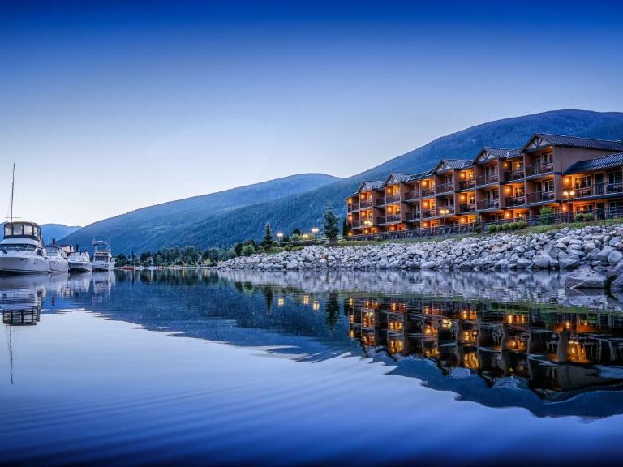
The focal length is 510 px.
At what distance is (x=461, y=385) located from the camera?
17.6 ft

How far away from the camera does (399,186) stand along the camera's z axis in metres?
80.0

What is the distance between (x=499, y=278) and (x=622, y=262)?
22.7ft

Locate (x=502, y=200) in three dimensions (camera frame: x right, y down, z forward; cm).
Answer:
(2322, -398, 6244)

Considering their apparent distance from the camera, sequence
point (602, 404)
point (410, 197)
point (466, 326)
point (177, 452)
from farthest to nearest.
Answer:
point (410, 197) > point (466, 326) > point (602, 404) > point (177, 452)

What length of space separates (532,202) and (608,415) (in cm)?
5900

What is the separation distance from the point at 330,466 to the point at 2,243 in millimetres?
50224

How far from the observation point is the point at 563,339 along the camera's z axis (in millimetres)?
8102

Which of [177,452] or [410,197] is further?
[410,197]

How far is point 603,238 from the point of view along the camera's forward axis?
3478cm

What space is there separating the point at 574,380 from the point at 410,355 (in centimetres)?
214

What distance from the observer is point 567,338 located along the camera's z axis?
817cm

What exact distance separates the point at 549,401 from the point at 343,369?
2.44 metres

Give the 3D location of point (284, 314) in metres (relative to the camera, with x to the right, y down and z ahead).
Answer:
(-0.71, 2.11, 13.38)

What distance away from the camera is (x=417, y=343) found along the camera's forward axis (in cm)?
797

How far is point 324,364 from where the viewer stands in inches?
265

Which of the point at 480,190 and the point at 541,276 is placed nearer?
the point at 541,276

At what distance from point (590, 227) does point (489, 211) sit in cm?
2613

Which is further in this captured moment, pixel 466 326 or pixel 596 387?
pixel 466 326

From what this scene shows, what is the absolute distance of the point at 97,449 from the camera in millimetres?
3722

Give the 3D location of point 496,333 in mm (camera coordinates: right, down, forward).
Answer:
(3127, 1699, 8705)

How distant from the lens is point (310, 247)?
72501 mm

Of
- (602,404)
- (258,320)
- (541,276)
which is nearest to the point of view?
(602,404)
